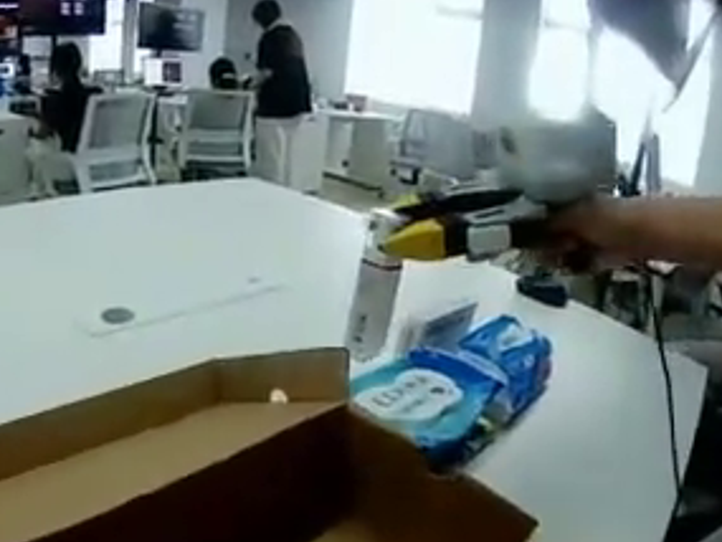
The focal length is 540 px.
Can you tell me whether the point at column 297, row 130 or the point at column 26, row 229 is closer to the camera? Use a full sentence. Looking at the point at column 297, row 130 and the point at column 26, row 229, the camera sits closer to the point at column 26, row 229.
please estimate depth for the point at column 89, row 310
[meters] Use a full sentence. The estimated depth of the point at column 89, row 310 from the camera is 0.577 m.
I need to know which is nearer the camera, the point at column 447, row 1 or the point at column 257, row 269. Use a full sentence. Comparing how far the point at column 447, row 1 and the point at column 257, row 269 are from the camera, the nearer is the point at column 257, row 269.
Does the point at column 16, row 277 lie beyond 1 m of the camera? no
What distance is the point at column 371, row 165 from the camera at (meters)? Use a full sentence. From the viewpoint of this photo, the point at column 371, row 165 is 4.935 m away.
